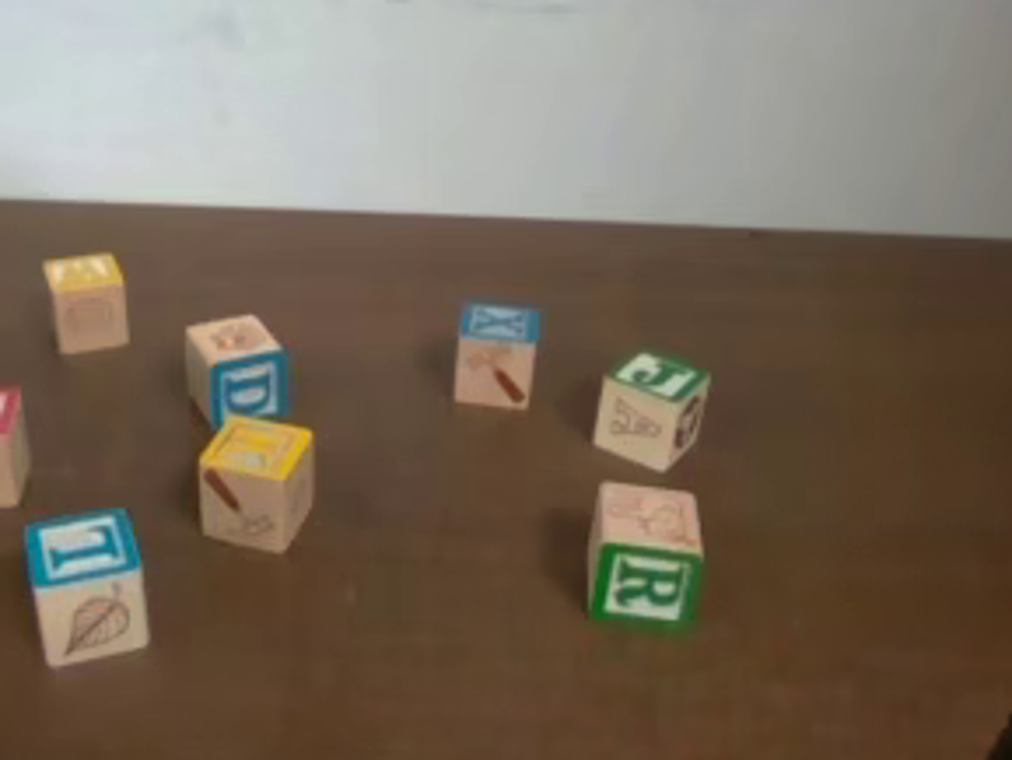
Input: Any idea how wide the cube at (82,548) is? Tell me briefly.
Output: Around 2.9 cm, I'd say.
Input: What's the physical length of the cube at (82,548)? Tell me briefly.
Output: Probably 4.2 cm.
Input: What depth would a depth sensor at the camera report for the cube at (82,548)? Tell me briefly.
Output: About 32.9 cm.
